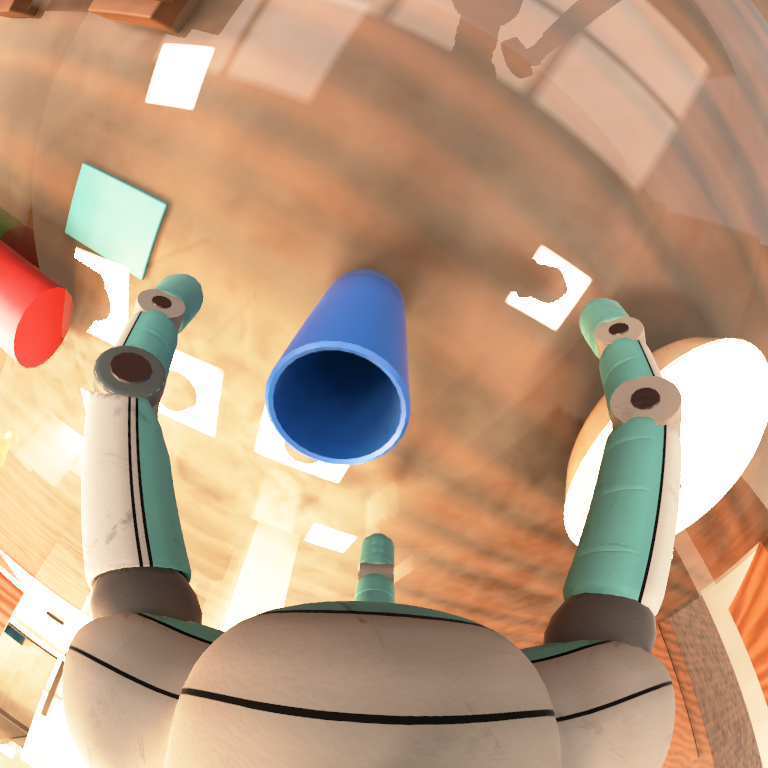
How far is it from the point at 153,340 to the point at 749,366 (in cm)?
31.1

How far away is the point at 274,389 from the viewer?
9.8 centimetres

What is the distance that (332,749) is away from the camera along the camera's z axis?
0.051ft

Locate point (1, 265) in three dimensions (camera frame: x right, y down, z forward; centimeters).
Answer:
(-25.1, -7.8, 12.8)

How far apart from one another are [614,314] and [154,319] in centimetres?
16.5

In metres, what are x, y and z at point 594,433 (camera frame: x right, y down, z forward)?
(0.110, 0.026, 0.164)

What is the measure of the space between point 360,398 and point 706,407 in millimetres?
256

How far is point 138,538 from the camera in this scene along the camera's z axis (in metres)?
0.051

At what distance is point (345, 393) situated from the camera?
143 millimetres

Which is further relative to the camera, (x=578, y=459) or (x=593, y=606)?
(x=578, y=459)

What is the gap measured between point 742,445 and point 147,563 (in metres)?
0.342

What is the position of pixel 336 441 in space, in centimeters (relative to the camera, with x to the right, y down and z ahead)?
(-1.6, 1.9, 11.7)

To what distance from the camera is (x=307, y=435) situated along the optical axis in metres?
0.113

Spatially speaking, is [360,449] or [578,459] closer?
[360,449]

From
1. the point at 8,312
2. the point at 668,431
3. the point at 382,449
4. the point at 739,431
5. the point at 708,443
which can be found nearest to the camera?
the point at 668,431

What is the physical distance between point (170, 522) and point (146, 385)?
3.9cm

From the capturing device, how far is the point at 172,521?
2.44 inches

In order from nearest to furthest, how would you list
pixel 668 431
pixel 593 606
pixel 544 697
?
1. pixel 544 697
2. pixel 593 606
3. pixel 668 431

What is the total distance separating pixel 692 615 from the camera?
1.056 metres

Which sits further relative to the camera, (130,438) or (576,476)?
(576,476)

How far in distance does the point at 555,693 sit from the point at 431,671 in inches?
1.21

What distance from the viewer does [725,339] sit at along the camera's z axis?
0.126 metres

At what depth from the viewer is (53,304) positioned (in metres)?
0.159
